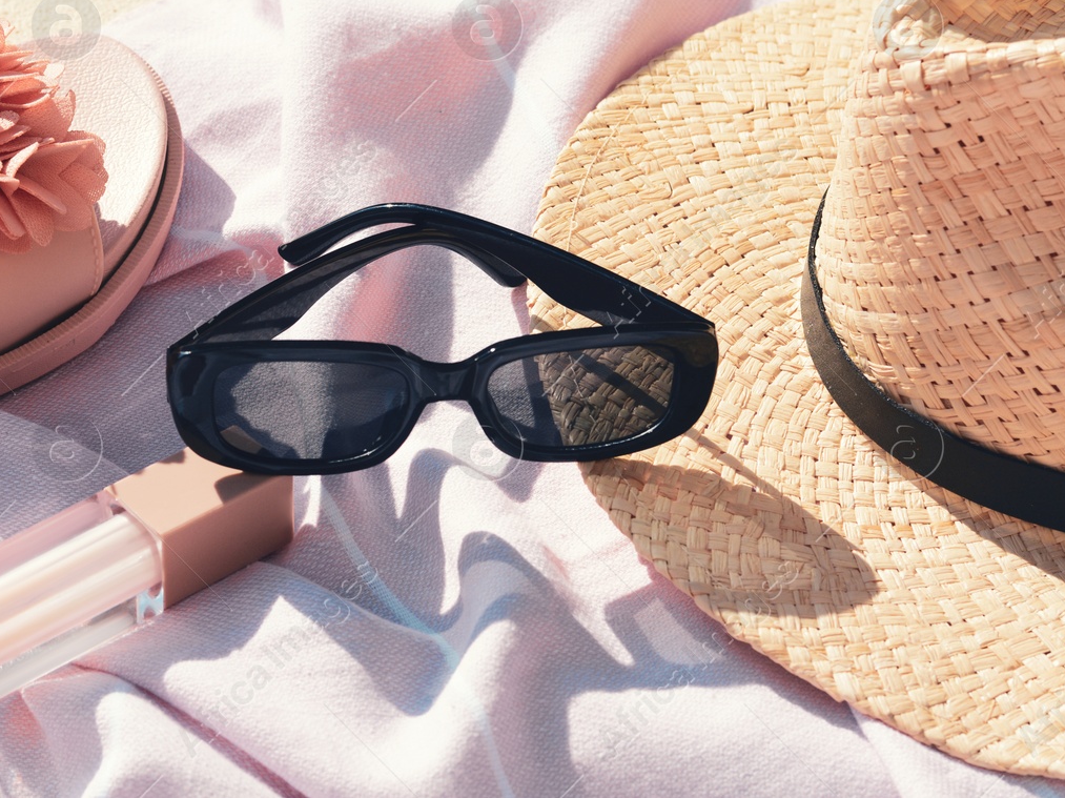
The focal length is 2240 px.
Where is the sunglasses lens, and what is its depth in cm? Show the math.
Location: (308, 408)
Edge pixels: (214, 410), (406, 407)
Size in the image = sqrt((406 - 214)**2 + (410 - 407)**2) = 192 px
True size ~ 4.8 cm
Depth = focal length * true size / size in the image = 2240 * 4.8 / 192 = 56.0 cm
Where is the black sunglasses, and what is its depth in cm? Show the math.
Location: (394, 385)
Edge pixels: (167, 369), (712, 349)
Size in the image = sqrt((712 - 167)**2 + (369 - 349)**2) = 545 px
True size ~ 13.7 cm
Depth = focal length * true size / size in the image = 2240 * 13.7 / 545 = 56.3 cm
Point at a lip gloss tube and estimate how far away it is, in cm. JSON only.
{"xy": [89, 575], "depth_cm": 55.4}
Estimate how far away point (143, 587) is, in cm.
56.2
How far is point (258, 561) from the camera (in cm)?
59.1
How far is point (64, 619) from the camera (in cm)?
55.1
